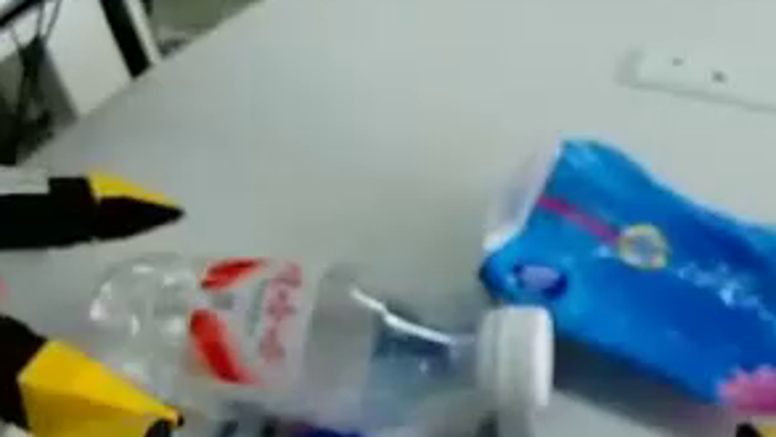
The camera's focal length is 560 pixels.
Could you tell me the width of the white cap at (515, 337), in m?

Something like 0.022 metres.

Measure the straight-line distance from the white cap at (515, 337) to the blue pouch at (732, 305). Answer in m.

About 0.081 metres.

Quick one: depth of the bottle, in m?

Roughly 0.156 metres from the viewpoint.

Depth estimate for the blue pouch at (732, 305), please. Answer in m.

Its depth is about 0.172 metres.

